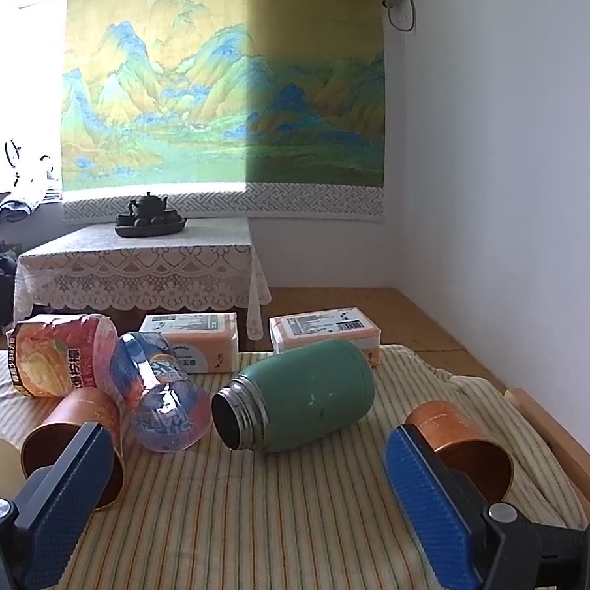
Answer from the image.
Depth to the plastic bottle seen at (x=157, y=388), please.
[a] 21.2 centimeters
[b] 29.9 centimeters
[b]

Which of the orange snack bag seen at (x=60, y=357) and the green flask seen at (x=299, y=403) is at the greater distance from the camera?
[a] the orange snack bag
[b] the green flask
[a]

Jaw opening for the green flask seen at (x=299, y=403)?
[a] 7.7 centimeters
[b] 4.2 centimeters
[a]

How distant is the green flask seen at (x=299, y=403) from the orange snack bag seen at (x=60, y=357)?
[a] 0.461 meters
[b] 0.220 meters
[b]

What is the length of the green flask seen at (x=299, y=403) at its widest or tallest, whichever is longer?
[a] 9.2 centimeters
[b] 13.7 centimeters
[b]

